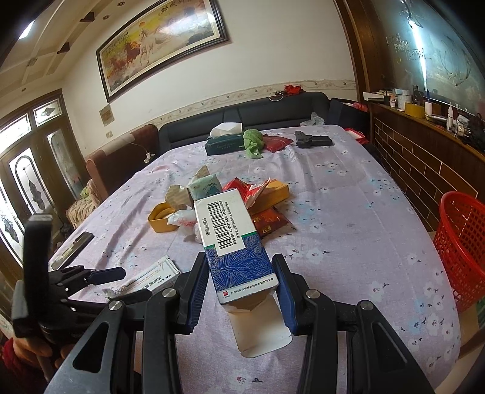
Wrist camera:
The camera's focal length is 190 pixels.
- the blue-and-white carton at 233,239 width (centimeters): 3
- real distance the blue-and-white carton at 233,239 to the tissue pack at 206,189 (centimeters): 22
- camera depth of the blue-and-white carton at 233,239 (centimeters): 10
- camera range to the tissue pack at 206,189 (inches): 12
